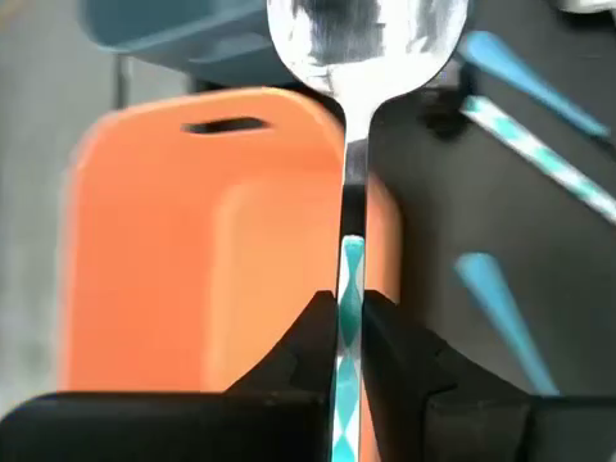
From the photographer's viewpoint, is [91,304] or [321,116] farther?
[91,304]

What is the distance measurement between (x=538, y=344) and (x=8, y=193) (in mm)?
2501

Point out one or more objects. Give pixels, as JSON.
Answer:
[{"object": "silver spoon", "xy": [361, 77]}]

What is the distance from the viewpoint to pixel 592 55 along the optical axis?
23.6 cm

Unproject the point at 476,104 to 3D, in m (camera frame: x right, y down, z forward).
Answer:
(0.106, -0.079, 0.261)

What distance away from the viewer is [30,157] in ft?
6.603

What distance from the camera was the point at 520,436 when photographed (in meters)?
0.037

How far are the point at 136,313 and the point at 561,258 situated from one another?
10.71 inches

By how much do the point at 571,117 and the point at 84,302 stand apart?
0.311m

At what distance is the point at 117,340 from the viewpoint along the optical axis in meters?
0.274

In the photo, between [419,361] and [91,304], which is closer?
[419,361]

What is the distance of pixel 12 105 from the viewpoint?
6.913ft

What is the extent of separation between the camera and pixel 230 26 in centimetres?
21.4

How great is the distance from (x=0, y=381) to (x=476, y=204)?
8.434 ft

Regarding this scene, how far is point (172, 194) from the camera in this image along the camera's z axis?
0.993ft

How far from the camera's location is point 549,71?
0.246m

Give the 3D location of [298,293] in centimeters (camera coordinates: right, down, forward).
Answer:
(-0.7, 4.7, 31.2)

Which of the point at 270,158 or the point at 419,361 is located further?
the point at 270,158
